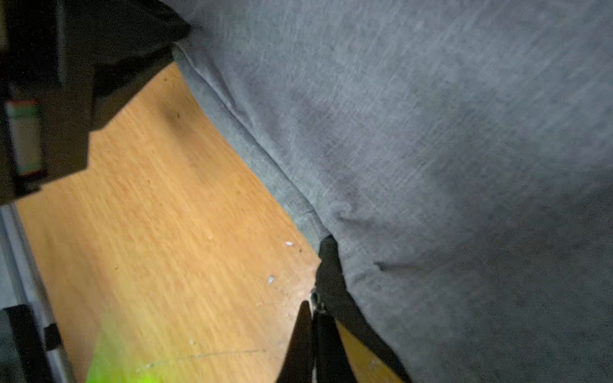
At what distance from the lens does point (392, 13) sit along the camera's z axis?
0.082 meters

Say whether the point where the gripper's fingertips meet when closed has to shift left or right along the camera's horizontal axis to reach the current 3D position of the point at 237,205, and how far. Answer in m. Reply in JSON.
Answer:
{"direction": "left", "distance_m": 0.041}

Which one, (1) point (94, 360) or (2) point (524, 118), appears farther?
(1) point (94, 360)

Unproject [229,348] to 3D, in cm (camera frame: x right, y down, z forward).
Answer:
(-4.2, 8.0, 11.8)

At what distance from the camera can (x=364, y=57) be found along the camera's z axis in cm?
8.6

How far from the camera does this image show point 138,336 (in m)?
0.137

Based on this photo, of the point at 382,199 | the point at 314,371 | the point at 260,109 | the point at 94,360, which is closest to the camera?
the point at 314,371

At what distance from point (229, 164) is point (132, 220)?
8.7 cm

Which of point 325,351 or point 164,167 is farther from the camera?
point 164,167

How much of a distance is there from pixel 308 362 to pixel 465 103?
0.312ft

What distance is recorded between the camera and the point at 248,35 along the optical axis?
106 millimetres

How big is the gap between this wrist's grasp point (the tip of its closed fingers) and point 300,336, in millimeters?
23

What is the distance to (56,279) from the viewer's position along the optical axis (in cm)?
17.1

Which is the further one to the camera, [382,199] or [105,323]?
[105,323]

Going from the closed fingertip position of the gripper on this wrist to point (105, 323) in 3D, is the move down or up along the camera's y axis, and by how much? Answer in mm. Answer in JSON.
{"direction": "down", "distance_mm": 35}

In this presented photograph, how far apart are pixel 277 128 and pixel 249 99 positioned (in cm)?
2.3

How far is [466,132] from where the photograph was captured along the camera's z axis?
0.076 m

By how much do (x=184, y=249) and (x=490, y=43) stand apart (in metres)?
0.174

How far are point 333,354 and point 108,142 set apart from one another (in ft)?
0.708

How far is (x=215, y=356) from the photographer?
0.120 m

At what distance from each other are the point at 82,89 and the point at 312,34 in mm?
88

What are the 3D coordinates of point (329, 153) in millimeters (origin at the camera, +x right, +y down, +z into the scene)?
(11, -16, 96)

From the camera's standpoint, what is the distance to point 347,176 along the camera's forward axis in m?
0.093

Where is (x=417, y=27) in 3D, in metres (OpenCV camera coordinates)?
(0.041, -0.056, 0.079)

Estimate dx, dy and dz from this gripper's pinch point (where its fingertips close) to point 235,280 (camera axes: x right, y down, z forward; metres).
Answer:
(-0.041, -0.003, 0.027)

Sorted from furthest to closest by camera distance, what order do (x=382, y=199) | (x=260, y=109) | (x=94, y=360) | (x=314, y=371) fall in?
1. (x=94, y=360)
2. (x=260, y=109)
3. (x=382, y=199)
4. (x=314, y=371)

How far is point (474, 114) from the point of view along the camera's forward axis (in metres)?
0.075
